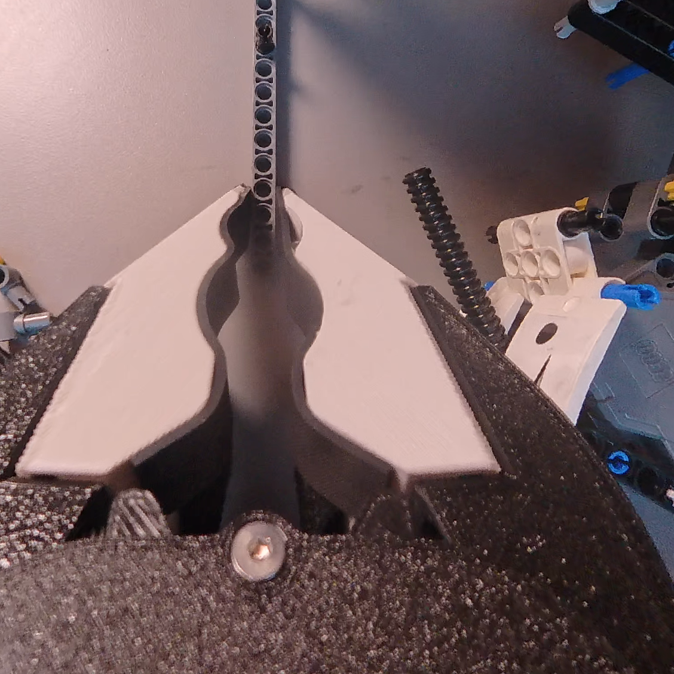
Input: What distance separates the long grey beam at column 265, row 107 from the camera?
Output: 5.5 in
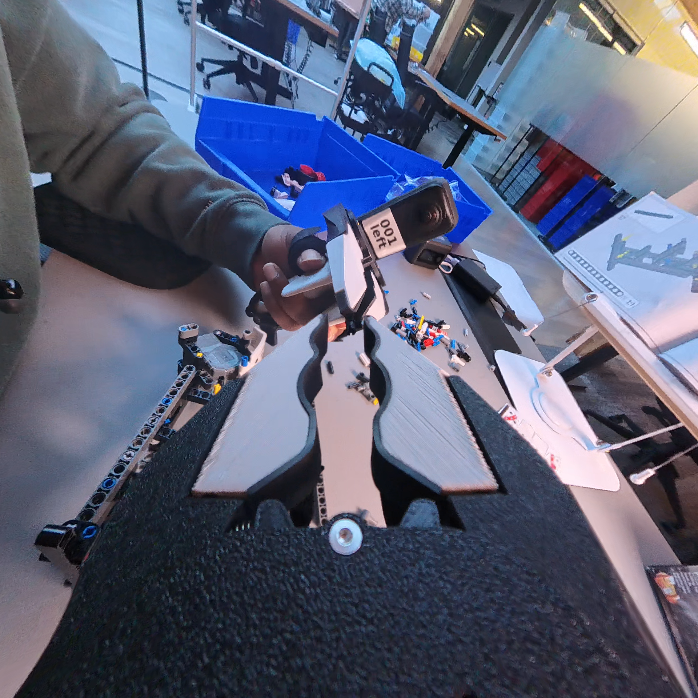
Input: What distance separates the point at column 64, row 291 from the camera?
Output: 10.8 in
